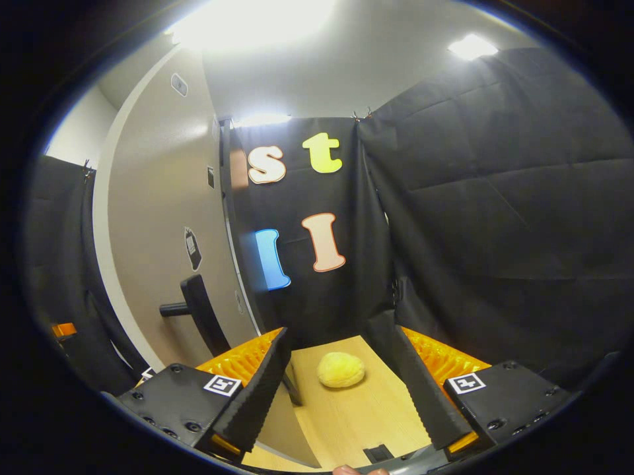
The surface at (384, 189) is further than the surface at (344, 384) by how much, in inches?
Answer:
Approximately 17.6 inches
